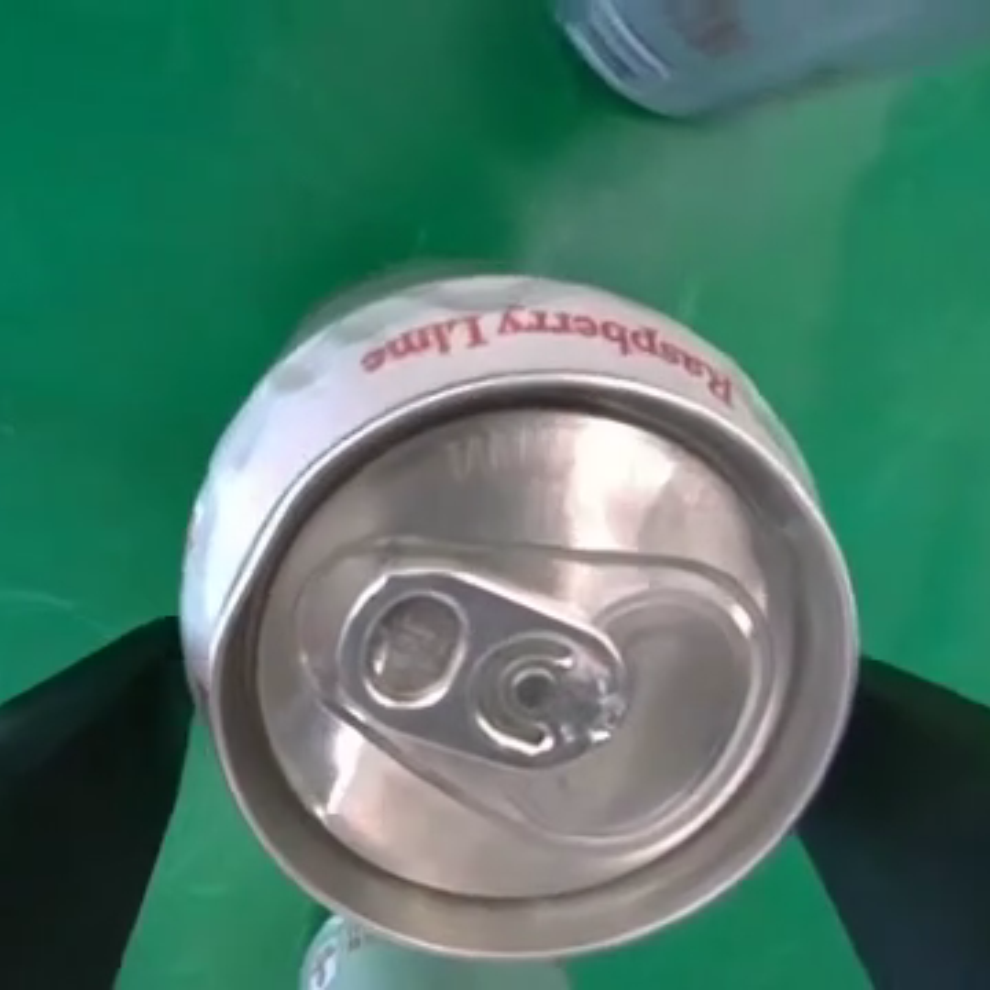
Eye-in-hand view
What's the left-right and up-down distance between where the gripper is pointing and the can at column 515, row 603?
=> I'd say 0.1 cm to the right and 1.9 cm up.
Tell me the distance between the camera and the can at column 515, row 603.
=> 8.2 cm.
